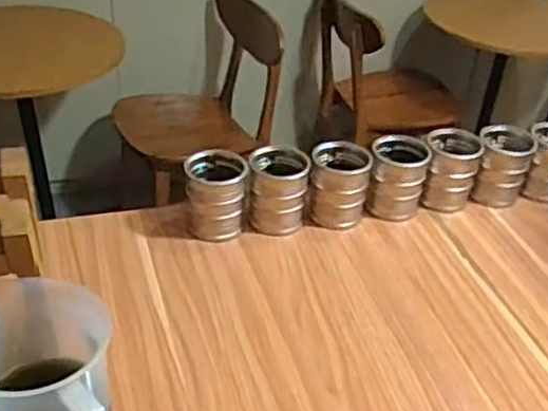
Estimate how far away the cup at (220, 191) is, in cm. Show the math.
Edge pixels: (216, 150), (216, 242)
True span ≈ 11.5 cm
Span in pixels = 242 - 150 = 92 px
Focal length ≈ 690 px
Depth = focal length × true span / span in pixels = 690 × 11.5 / 92 = 86.2 cm
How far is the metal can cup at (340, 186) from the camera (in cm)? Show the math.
Edge pixels: (340, 141), (340, 231)
True span ≈ 11.6 cm
Span in pixels = 231 - 141 = 90 px
Depth = focal length × true span / span in pixels = 690 × 11.6 / 90 = 88.9 cm
